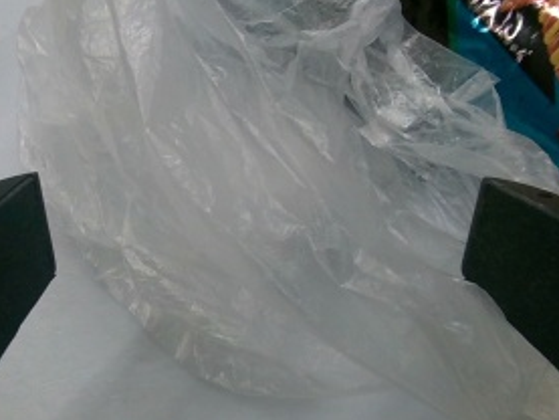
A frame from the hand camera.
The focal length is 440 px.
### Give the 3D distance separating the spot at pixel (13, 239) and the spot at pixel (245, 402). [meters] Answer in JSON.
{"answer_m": 0.085}

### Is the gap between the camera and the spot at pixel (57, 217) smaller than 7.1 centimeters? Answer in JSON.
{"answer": false}

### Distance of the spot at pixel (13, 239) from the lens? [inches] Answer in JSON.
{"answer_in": 3.0}

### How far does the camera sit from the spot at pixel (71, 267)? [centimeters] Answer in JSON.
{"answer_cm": 14.3}

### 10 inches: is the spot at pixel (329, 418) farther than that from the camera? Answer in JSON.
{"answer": false}

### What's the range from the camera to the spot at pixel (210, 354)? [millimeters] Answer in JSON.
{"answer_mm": 136}

